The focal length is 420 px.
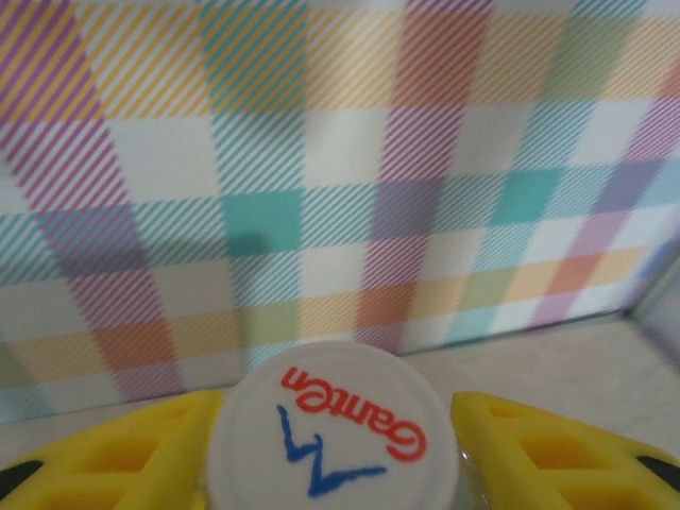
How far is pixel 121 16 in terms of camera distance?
314mm

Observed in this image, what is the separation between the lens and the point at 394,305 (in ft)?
2.090

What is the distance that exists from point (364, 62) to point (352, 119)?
5.6 centimetres

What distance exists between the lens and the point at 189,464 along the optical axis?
7.7 centimetres

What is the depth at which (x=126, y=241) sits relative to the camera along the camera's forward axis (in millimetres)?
442

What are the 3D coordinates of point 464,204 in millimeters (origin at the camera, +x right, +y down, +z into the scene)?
(169, -67, 538)

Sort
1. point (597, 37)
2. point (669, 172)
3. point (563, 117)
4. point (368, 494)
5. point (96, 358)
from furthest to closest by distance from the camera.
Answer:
1. point (669, 172)
2. point (96, 358)
3. point (563, 117)
4. point (597, 37)
5. point (368, 494)

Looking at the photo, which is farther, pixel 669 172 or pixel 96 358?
pixel 669 172

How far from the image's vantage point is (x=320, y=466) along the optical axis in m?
0.077

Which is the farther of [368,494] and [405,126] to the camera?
[405,126]

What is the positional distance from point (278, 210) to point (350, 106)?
137 mm

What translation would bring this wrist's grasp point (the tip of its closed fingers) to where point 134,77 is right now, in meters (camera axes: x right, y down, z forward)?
(-0.166, -0.184, 0.250)

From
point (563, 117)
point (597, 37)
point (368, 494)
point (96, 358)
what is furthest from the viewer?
point (96, 358)

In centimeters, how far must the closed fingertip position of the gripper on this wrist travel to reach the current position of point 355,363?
1.2

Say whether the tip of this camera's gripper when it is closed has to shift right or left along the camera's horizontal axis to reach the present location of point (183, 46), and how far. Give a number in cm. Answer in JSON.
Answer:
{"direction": "left", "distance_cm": 12.4}

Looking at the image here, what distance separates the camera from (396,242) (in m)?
0.551

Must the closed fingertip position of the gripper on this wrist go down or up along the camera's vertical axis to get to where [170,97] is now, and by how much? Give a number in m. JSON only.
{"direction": "up", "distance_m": 0.173}

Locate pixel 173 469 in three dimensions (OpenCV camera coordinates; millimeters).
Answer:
(-27, 36, 70)

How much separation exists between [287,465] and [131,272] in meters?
0.451

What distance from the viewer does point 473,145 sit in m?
0.480

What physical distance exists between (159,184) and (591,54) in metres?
0.472

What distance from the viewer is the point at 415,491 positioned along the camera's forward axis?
7.3cm

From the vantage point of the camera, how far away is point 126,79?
1.122ft

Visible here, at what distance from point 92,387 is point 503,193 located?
2.023 feet

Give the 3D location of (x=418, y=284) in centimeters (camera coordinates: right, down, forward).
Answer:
(12.5, 4.1, 61.9)

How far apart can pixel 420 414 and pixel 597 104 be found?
0.544m

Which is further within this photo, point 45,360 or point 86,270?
point 45,360
